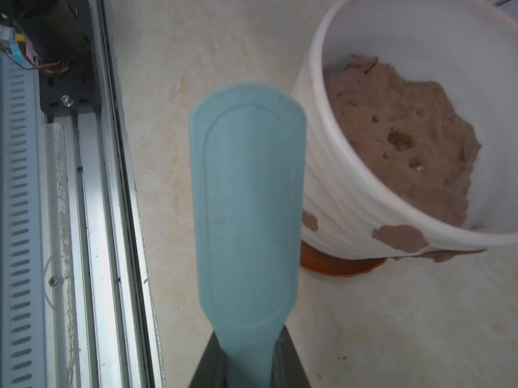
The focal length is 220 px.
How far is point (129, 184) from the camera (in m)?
0.285
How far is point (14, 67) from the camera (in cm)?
31.1
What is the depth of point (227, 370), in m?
0.073
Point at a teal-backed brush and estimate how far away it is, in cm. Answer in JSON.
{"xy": [247, 201], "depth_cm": 6.1}
